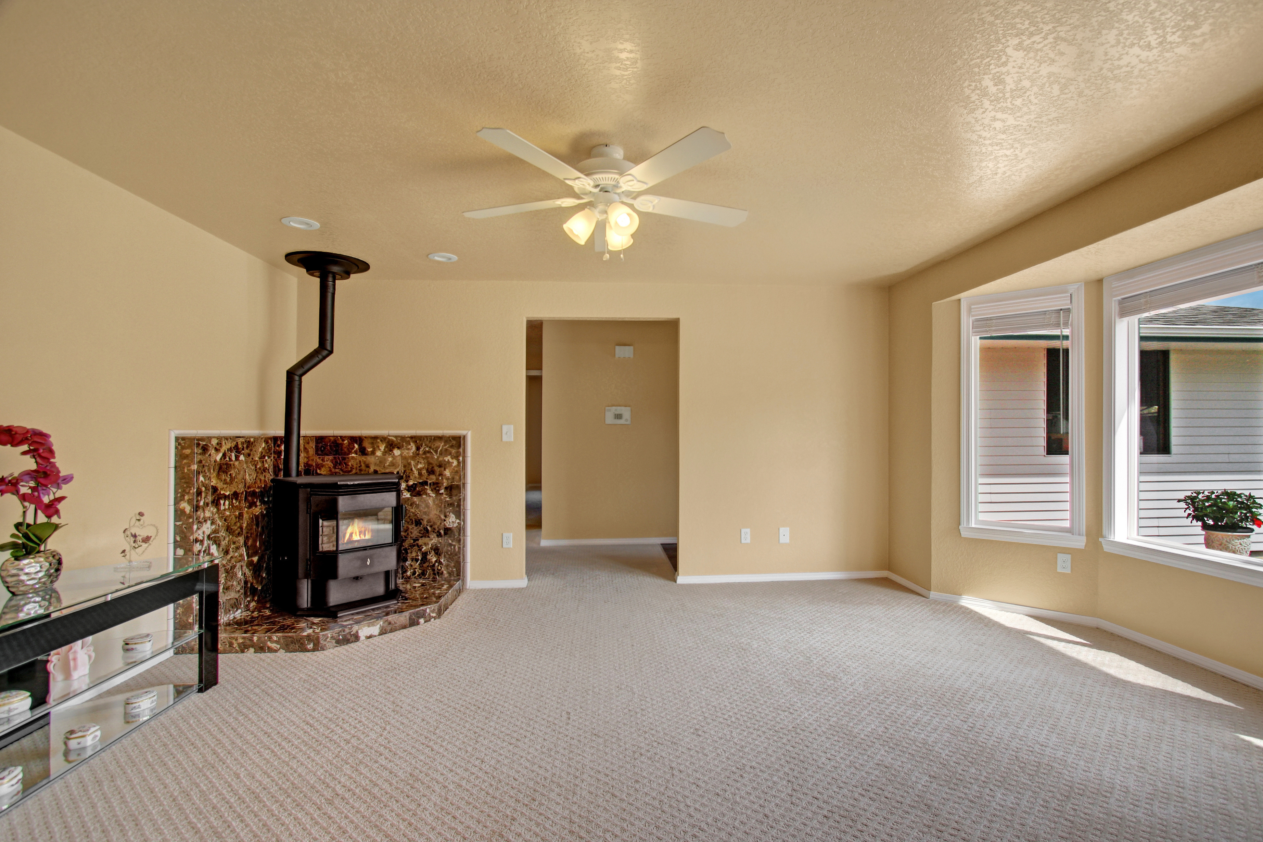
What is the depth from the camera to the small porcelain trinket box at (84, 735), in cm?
215.2
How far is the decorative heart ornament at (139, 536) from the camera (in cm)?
287.1
